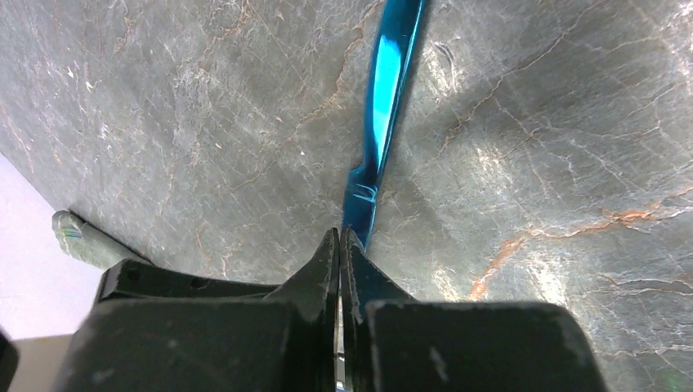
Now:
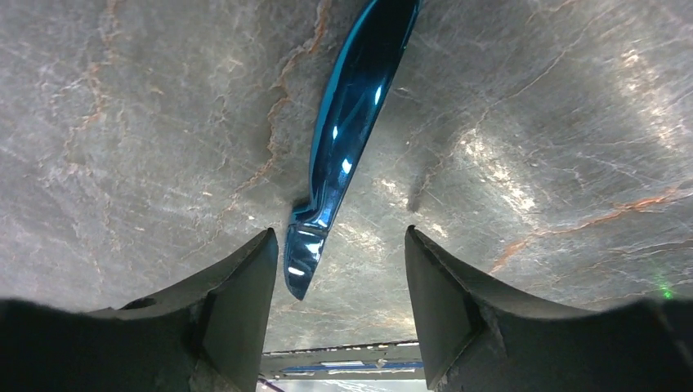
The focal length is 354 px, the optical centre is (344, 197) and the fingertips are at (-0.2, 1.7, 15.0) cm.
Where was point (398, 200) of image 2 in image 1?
[419, 160]
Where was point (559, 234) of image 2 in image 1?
[551, 239]
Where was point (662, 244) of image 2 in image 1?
[650, 280]
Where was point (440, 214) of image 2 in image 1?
[450, 185]
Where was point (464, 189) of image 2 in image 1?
[474, 161]
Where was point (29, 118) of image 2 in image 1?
[194, 23]
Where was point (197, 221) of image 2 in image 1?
[261, 147]
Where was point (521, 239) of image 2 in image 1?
[517, 237]
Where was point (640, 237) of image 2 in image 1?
[628, 263]
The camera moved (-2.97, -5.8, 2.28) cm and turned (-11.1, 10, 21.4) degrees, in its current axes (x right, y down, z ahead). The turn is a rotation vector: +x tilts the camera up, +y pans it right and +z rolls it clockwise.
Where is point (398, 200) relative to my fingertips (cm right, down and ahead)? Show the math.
Same point in image 1: (419, 160)
Lens distortion: small
With the camera's turn undone = (419, 160) rotated by (11.1, -10, -21.4) degrees = (327, 77)
Disparity in y = 77 − 200 = -123 px
Pixels from centre = 77 − 197 = -120 px
Depth = (focal length × move down − pixels from centre × move ahead) ÷ disparity = (354 × (-5.8) − (-120) × 2.28) ÷ (-123) = (-2053.2 − (-273.6)) ÷ (-123) = -1779.6 ÷ (-123) = 14.5 cm
Right of the camera = (x − centre x) × depth ÷ focal length = (398 − 344) × 14.5 ÷ 354 = 2.2 cm
Down from the camera = (y − centre y) × depth ÷ focal length = (200 − 197) × 14.5 ÷ 354 = 0.1 cm
Offset = (right, down, depth) − fingertips = (2.2, 0.1, 14.5) − (-0.2, 1.7, 15.0) = (2.4, -1.6, -0.5) cm
If I closed now, would that point be between the fingertips? maybe
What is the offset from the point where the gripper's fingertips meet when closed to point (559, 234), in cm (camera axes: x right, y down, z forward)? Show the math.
Same point in image 1: (551, 239)
Lens distortion: small
With the camera's turn undone = (551, 239) rotated by (11.1, -10, -21.4) degrees = (467, 109)
Disparity in y = 109 − 234 = -125 px
Pixels from centre = 109 − 197 = -88 px
Depth = (focal length × move down − pixels from centre × move ahead) ÷ disparity = (354 × (-5.8) − (-88) × 2.28) ÷ (-125) = (-2053.2 − (-200.64)) ÷ (-125) = -1852.56 ÷ (-125) = 14.8 cm
Right of the camera = (x − centre x) × depth ÷ focal length = (559 − 344) × 14.8 ÷ 354 = 9.0 cm
Down from the camera = (y − centre y) × depth ÷ focal length = (234 − 197) × 14.8 ÷ 354 = 1.5 cm
Offset = (right, down, depth) − fingertips = (9.0, 1.5, 14.8) − (-0.2, 1.7, 15.0) = (9.2, -0.2, -0.2) cm
If I closed now, would that point be between the fingertips? no
